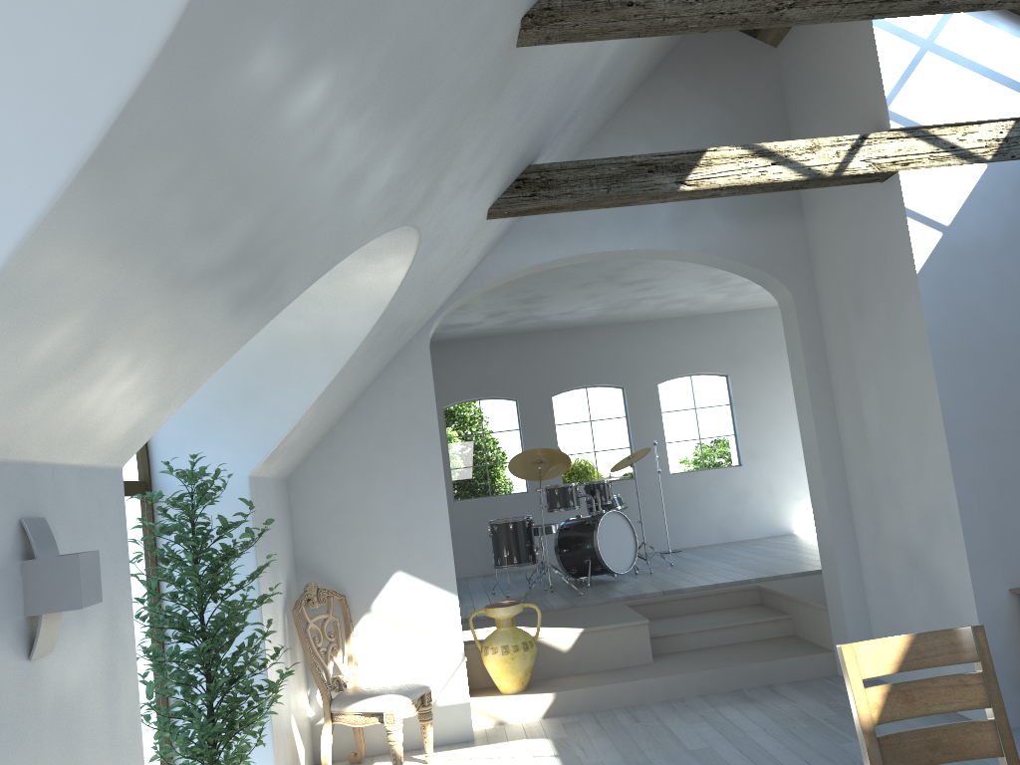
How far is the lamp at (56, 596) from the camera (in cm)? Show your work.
Edge pixels: (30, 517), (41, 657)
Real size ≈ 33.5 cm
Apparent size = √((41 − 30)² + (657 − 517)²) = 140 px
Focal length ≈ 880 px
Distance = focal length × real size ÷ apparent size = 880 × 33.5 ÷ 140 = 210.6 cm
